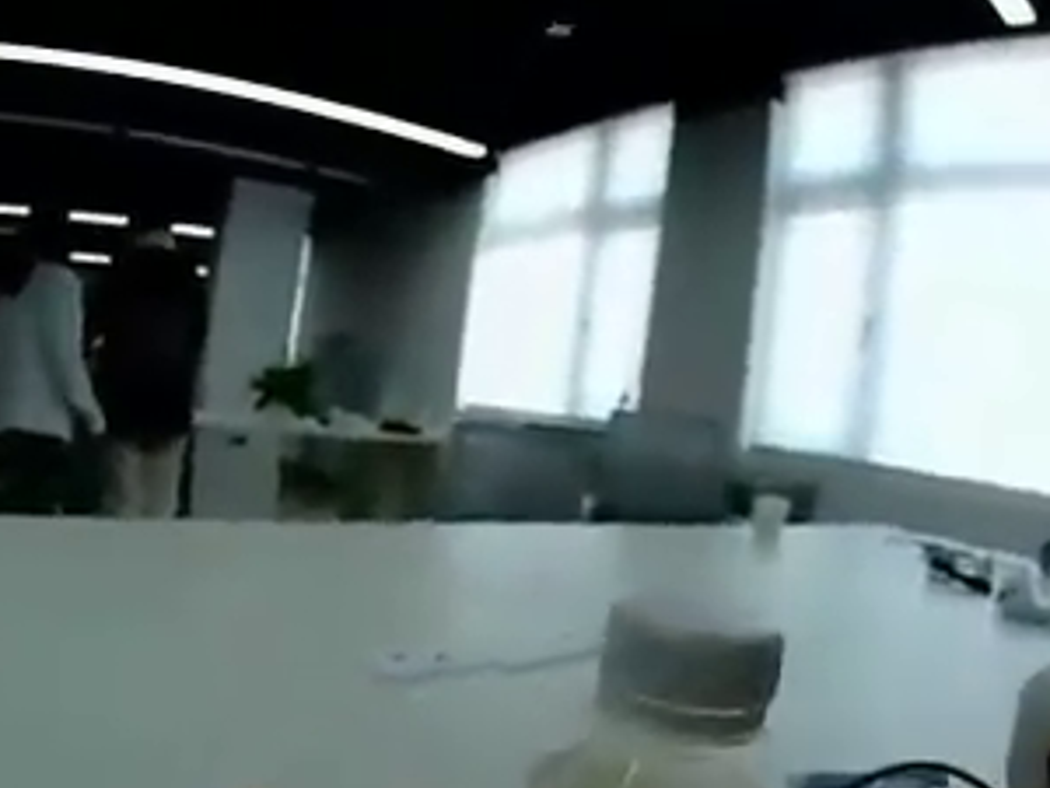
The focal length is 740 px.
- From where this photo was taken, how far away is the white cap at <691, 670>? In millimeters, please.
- Approximately 120 millimeters.
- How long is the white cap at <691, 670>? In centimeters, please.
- About 3.0 centimeters, I think.
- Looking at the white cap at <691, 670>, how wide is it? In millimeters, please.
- Best guess: 21 millimeters.
